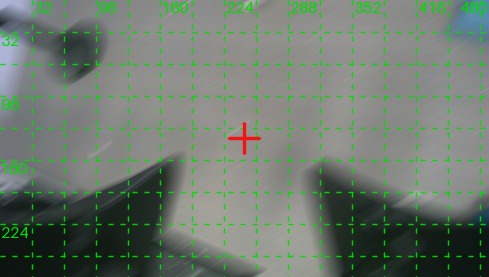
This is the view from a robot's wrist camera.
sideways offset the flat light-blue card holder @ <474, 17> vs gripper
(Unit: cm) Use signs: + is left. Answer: -24.6
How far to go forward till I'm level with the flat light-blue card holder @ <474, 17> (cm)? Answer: 18.7
